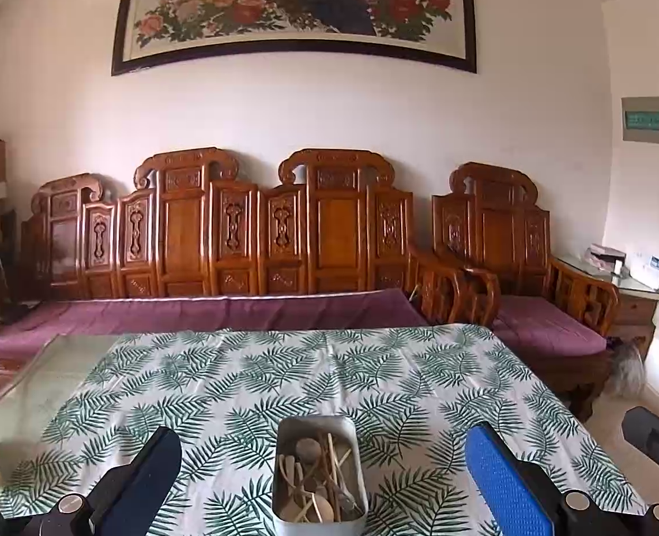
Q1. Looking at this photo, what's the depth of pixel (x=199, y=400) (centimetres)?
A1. Roughly 64 centimetres.

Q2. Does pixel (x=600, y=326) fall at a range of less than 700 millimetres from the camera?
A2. no

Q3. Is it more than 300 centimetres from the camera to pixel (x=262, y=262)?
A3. no

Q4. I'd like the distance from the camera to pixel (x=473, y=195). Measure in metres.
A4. Its depth is about 1.63 metres.

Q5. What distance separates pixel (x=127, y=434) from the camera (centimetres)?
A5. 52 centimetres from the camera.

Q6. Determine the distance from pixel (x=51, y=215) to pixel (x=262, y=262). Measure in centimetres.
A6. Roughly 122 centimetres in a straight line.

